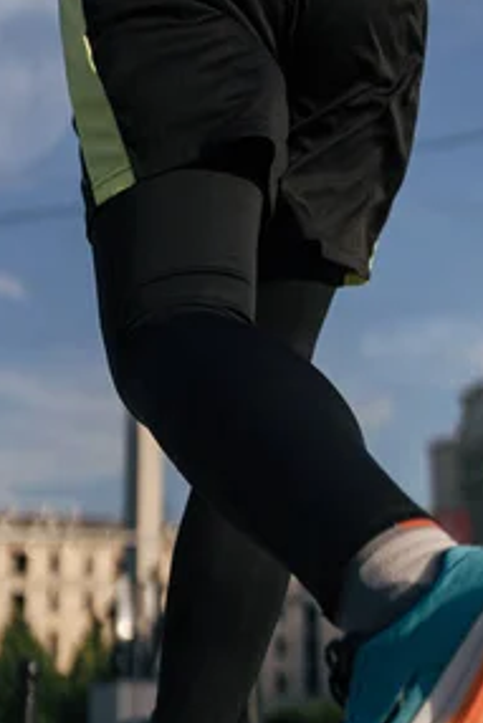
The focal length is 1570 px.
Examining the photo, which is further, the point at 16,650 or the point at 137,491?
the point at 16,650

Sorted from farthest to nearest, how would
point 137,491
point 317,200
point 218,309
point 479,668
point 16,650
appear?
point 16,650, point 137,491, point 317,200, point 218,309, point 479,668

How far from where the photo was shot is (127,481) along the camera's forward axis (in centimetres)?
6305

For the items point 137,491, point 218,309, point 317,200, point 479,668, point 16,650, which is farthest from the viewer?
point 16,650

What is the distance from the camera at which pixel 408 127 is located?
6.76ft

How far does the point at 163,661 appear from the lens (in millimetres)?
2200

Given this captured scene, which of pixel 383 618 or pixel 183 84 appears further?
pixel 183 84

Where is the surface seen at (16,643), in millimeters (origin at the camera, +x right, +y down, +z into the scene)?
(-11399, 14314, 80565)

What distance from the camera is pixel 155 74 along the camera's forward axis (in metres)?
1.74

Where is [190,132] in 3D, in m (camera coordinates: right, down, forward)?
(-0.06, -0.25, 1.72)

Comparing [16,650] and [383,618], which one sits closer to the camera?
[383,618]

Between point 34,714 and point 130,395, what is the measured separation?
6.55 meters

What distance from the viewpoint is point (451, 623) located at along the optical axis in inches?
55.9

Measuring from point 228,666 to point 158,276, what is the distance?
71cm

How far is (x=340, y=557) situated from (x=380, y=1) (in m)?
0.76

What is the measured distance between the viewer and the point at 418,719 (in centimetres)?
141

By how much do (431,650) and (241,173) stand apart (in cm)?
61

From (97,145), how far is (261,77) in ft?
0.66

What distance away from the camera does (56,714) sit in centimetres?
6722

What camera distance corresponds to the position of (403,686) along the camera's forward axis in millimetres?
1427

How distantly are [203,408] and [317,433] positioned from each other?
4.9 inches

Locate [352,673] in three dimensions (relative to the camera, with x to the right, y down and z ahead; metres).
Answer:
(0.11, 0.30, 1.49)

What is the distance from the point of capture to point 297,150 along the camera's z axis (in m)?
1.97
